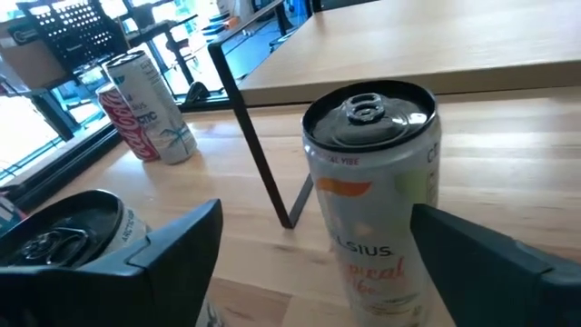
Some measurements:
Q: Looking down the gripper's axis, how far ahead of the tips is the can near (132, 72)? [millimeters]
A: Around 281 millimeters to go.
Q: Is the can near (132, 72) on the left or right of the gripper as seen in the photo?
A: Left, I think.
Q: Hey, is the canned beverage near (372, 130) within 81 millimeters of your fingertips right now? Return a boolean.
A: True
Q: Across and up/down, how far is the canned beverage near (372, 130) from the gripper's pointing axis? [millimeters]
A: Shift 19 millimeters to the right and 27 millimeters up.
